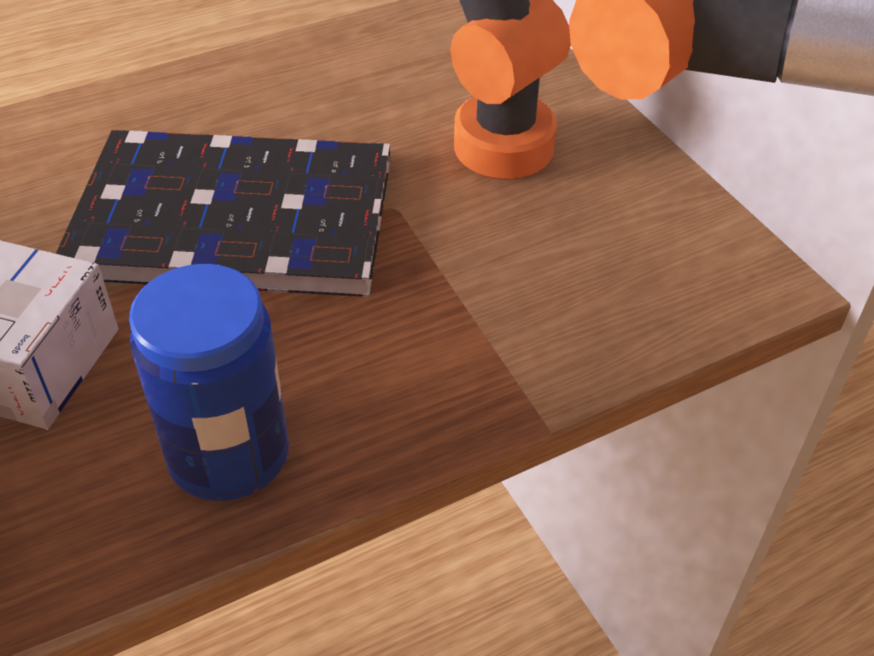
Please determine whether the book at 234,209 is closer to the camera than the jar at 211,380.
no
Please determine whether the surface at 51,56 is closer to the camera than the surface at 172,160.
no
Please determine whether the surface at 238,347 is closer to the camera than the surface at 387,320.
yes
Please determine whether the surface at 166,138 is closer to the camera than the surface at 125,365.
no
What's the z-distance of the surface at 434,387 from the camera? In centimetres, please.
~74.0 centimeters
